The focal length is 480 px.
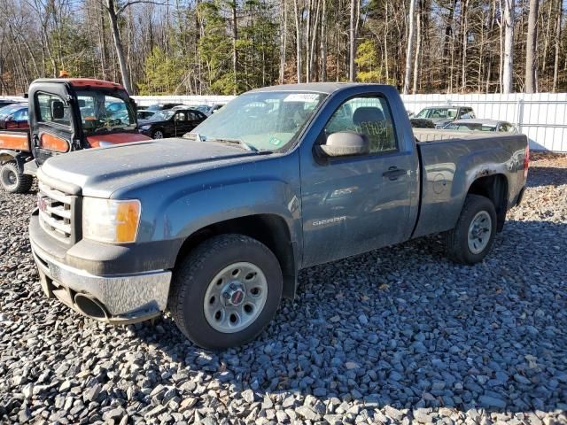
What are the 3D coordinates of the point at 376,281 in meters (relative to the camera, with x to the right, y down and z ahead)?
(0.95, 0.69, 4.89)

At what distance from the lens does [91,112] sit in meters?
8.80

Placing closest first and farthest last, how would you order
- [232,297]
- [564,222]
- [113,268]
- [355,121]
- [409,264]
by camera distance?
[113,268] < [232,297] < [355,121] < [409,264] < [564,222]

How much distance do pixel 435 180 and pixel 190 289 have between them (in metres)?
2.71

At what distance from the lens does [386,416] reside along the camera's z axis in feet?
9.36

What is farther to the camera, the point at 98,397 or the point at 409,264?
the point at 409,264

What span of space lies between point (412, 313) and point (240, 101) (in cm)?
256

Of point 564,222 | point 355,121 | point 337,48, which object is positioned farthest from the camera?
point 337,48

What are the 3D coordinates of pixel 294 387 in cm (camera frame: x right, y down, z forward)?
(7, 113, 311)

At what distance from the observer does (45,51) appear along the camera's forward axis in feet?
189

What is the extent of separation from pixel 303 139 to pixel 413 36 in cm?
2364

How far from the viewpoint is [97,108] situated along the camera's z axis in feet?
29.2

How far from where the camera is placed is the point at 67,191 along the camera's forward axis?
312 cm

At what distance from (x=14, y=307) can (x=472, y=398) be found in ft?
12.2

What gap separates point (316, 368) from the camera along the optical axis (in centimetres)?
330

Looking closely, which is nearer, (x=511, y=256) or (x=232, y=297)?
(x=232, y=297)

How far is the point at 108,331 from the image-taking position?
3.76m

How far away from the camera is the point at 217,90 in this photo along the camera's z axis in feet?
142

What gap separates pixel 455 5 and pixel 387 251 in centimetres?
3989

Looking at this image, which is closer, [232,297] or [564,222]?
[232,297]

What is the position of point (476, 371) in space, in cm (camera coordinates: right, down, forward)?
(132, 109, 330)

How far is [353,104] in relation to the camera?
4.20 meters

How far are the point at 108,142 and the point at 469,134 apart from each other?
232 inches
